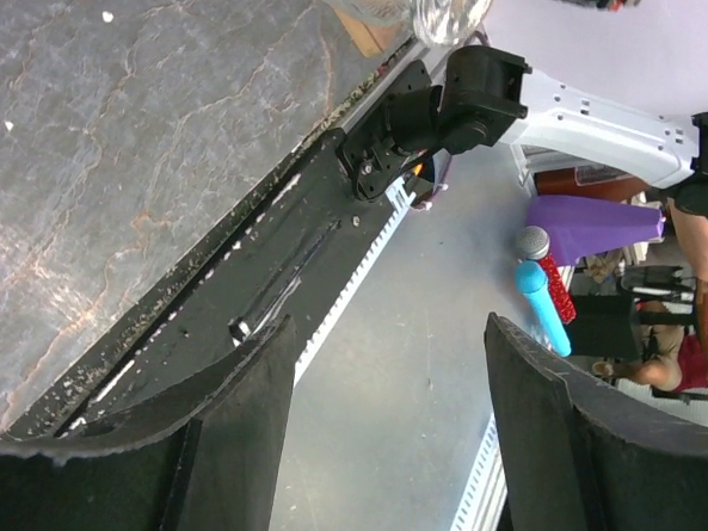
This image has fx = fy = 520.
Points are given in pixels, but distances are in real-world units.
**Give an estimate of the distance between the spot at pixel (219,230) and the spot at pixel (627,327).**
3.21 m

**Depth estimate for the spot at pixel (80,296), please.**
0.33 m

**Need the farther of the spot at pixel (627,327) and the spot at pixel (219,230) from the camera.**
The spot at pixel (627,327)

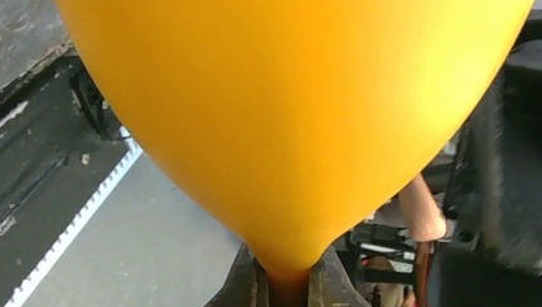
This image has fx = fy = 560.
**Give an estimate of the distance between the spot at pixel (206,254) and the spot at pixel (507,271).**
0.59 m

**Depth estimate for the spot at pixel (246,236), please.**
0.10 m

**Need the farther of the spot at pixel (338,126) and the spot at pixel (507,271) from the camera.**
The spot at pixel (507,271)

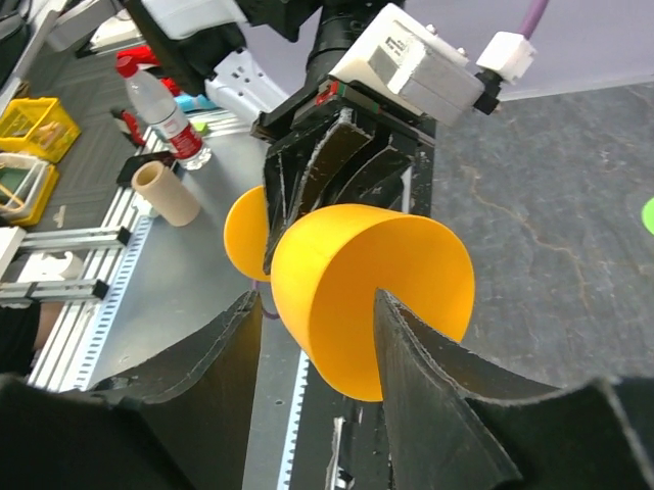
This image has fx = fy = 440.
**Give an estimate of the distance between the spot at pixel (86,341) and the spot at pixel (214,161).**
0.39 m

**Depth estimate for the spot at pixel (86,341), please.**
0.70 m

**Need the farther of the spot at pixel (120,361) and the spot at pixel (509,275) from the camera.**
The spot at pixel (120,361)

